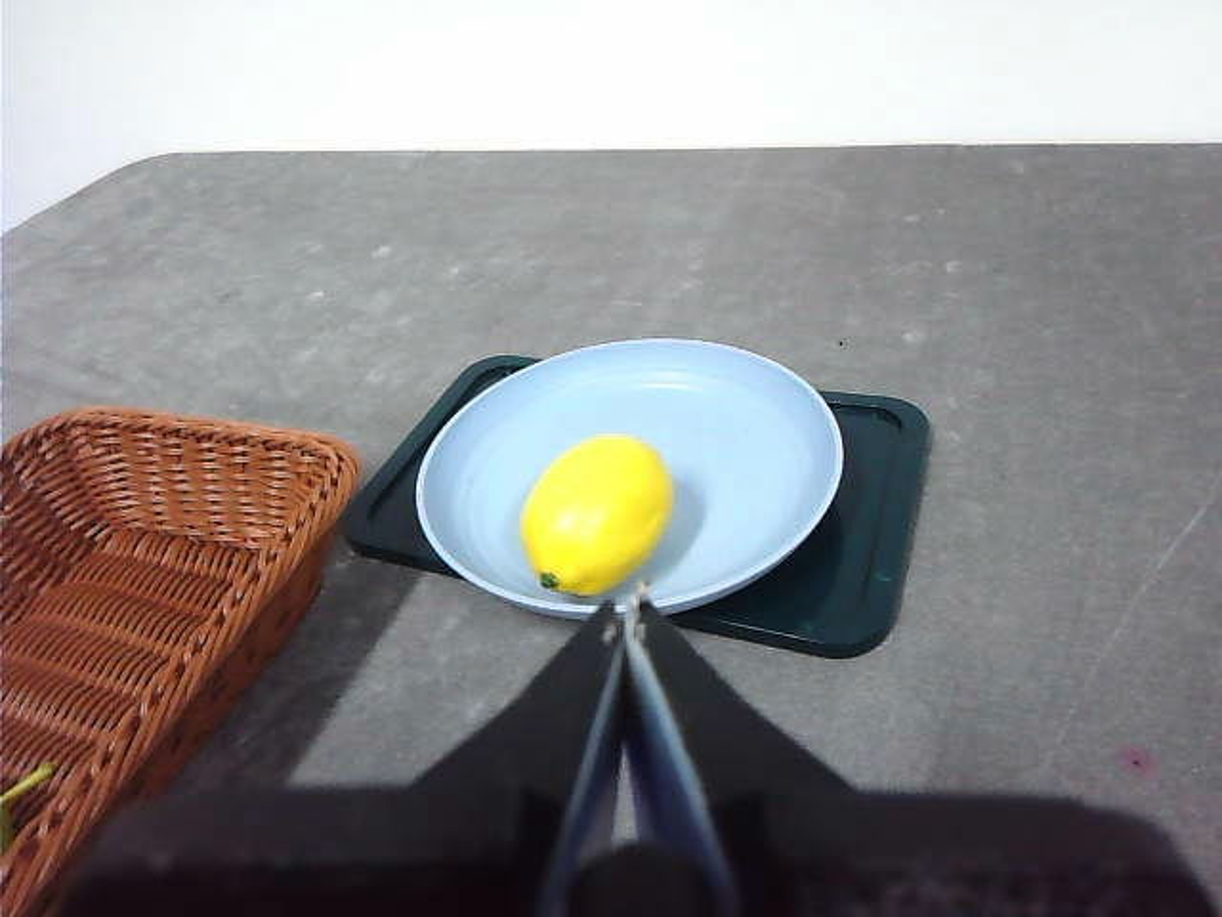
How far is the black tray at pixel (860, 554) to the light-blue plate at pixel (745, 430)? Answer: The distance is about 9.2 centimetres.
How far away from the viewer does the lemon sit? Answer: 34.3 centimetres or so.
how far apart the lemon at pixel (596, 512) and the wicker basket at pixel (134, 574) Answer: Best guess: 23.9 centimetres.
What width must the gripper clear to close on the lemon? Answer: roughly 7.2 centimetres
